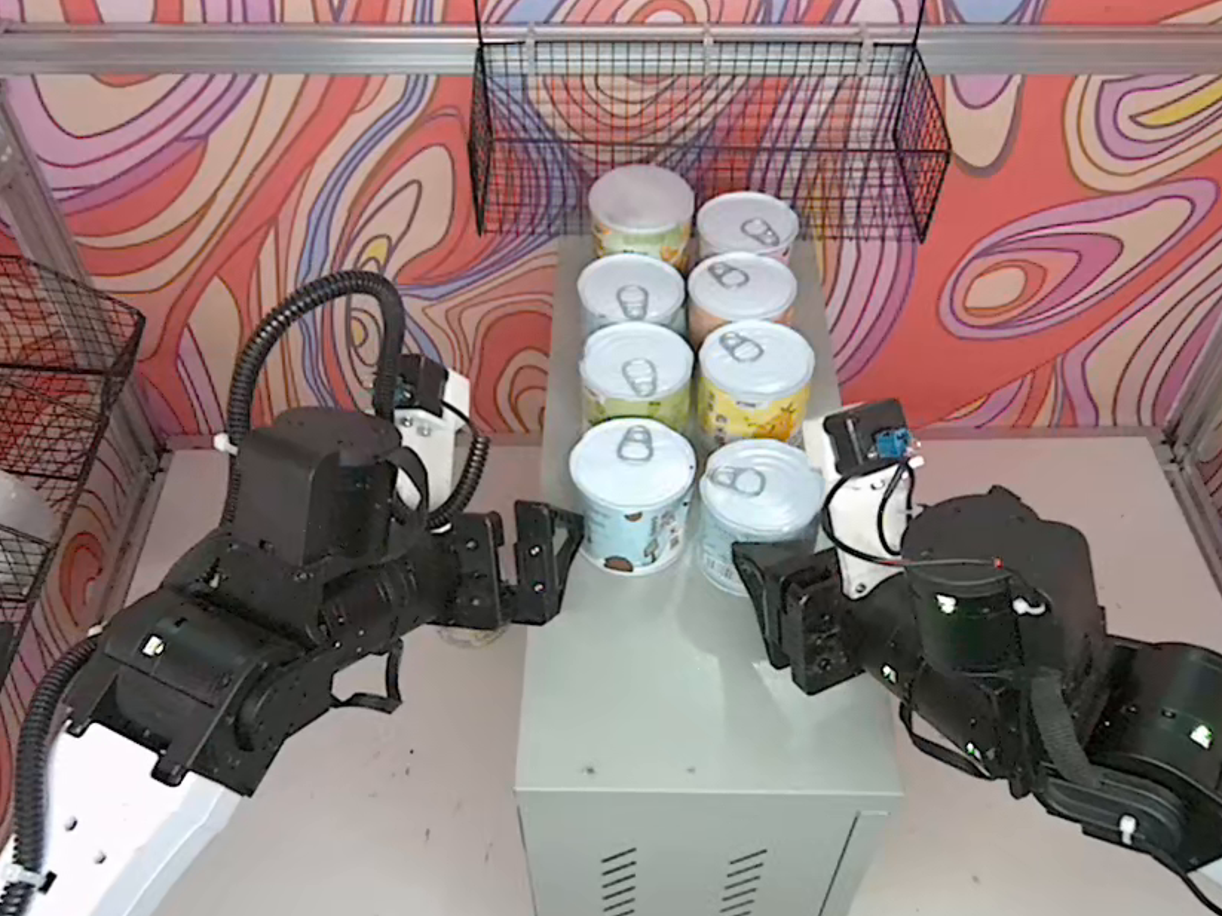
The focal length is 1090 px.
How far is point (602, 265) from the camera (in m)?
0.780
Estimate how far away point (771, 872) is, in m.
0.662
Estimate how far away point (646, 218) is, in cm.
78.2
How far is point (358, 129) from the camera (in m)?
0.999
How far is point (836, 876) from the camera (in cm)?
66.6
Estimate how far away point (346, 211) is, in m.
1.061
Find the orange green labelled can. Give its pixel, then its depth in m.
(637, 210), 0.786 m
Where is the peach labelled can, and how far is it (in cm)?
(723, 287), 76.3 cm
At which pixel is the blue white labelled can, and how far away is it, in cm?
(615, 287), 76.0 cm
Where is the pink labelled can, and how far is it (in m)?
(729, 221), 0.811 m
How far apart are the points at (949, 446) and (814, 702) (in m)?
0.731
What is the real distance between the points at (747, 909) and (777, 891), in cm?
3.5
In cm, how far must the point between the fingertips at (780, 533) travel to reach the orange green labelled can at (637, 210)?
28.8
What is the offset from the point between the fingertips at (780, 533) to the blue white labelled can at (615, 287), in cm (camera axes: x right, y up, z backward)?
-9.8, 17.3, -11.8
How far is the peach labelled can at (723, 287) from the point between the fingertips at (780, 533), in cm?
21.3
